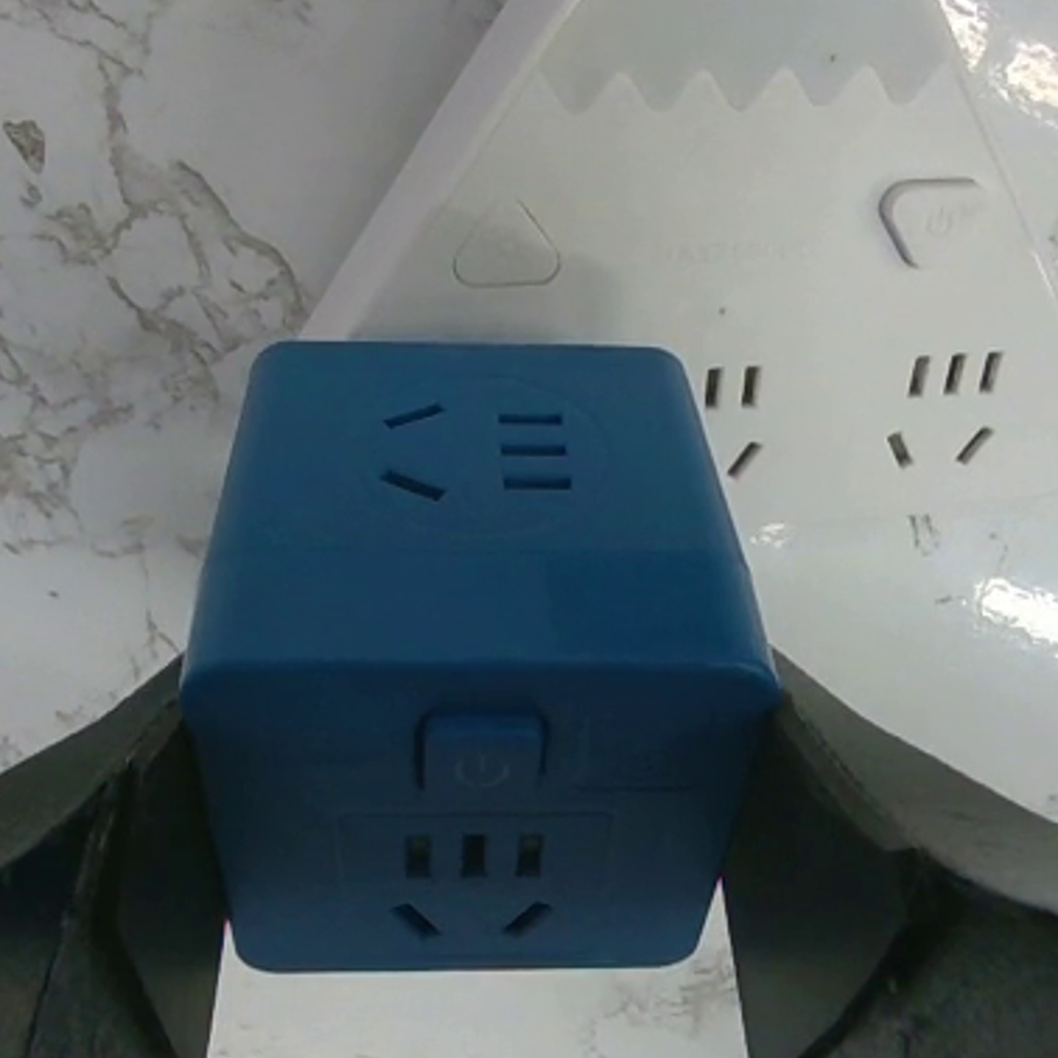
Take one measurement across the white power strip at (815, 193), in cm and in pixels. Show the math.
Real size ≈ 10.0 cm
Endpoints: (481, 43), (1056, 301)
Apparent size = √((1056 - 481)² + (301 - 43)²) = 630 px
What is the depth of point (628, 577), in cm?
11.4
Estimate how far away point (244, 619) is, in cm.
10.7
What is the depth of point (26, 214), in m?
0.191
